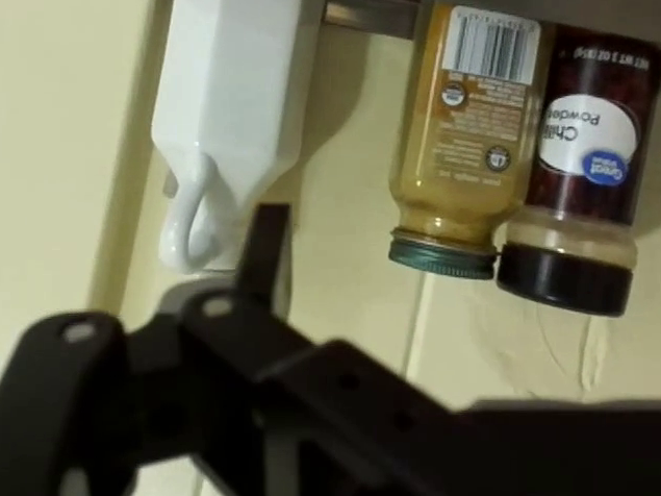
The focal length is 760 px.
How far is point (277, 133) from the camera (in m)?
0.30
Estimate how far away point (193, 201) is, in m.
0.29
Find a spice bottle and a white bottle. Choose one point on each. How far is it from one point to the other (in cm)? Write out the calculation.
Spice bottle: at (567, 252), depth: about 28.2 cm
White bottle: at (248, 7), depth: about 29.3 cm
Offset in the image plane: about 15.1 cm
Depth offset = 29.3 - 28.2 = 1.1 cm
Total distance = sqrt(offset in the image plane^2 + depth offset^2) = sqrt(15.1^2 + 1.1^2) = 15.1 cm
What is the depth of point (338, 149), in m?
0.35
